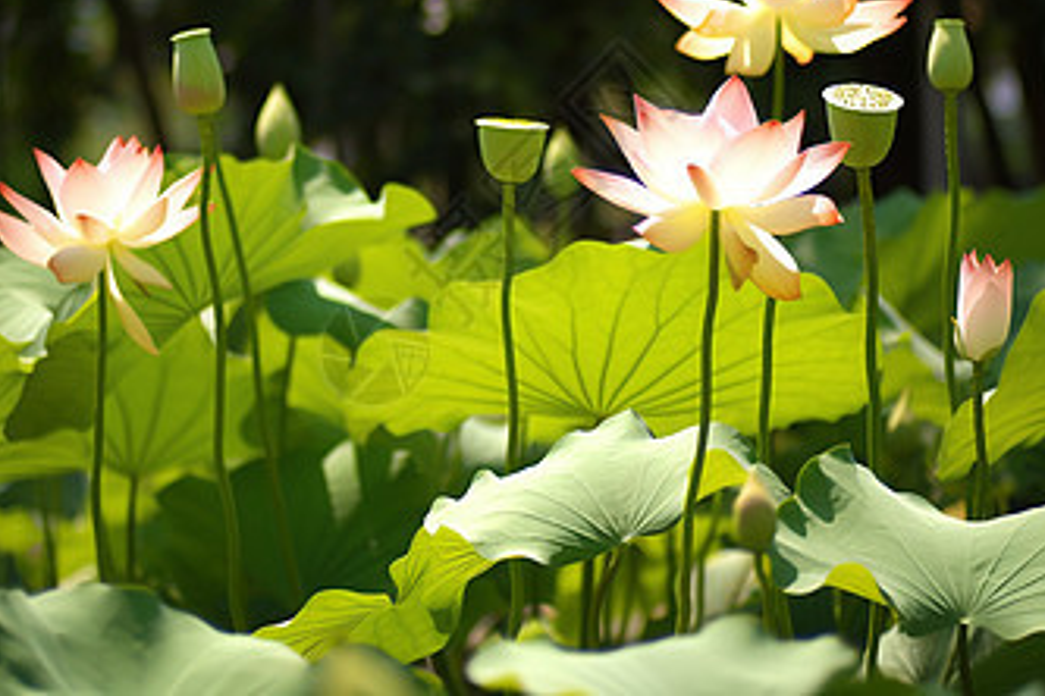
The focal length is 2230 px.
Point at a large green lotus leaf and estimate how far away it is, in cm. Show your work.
Location: (607, 349)
Edges: (356, 362), (858, 343)
Apparent size = √((858 - 356)² + (362 - 343)²) = 502 px
True size ≈ 48.4 cm
Depth = focal length × true size / apparent size = 2230 × 48.4 / 502 = 215.0 cm
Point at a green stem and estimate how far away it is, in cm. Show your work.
Location: (218, 380)
Edges: (205, 117), (236, 625)
Apparent size = √((236 - 205)² + (625 - 117)²) = 509 px
True size ≈ 45.4 cm
Depth = focal length × true size / apparent size = 2230 × 45.4 / 509 = 198.9 cm
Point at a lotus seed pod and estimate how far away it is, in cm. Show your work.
Location: (196, 73)
Edges: (192, 29), (205, 114)
Apparent size = √((205 - 192)² + (114 - 29)²) = 86 px
True size ≈ 7.7 cm
Depth = focal length × true size / apparent size = 2230 × 7.7 / 86 = 199.7 cm
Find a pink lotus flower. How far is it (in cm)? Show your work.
Location: (723, 183)
Edges: (607, 123), (833, 224)
Apparent size = √((833 - 607)² + (224 - 123)²) = 248 px
True size ≈ 20.2 cm
Depth = focal length × true size / apparent size = 2230 × 20.2 / 248 = 181.6 cm
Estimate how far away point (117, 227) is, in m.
1.942
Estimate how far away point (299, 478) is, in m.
2.423
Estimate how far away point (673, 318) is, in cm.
212.8
